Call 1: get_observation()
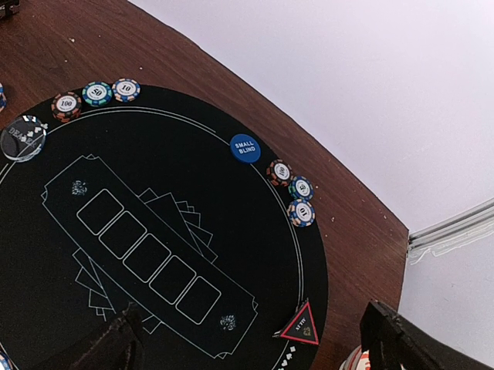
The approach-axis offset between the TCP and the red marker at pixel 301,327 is 12.7 cm.
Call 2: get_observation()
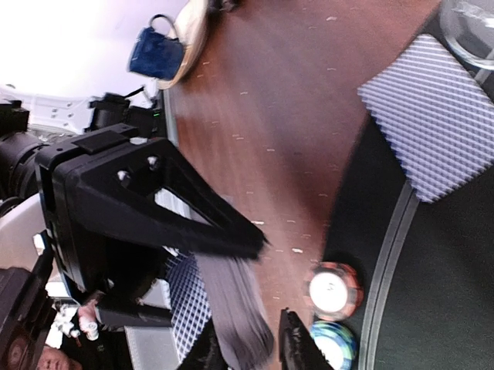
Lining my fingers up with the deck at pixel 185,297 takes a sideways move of 3.4 cm to the left.
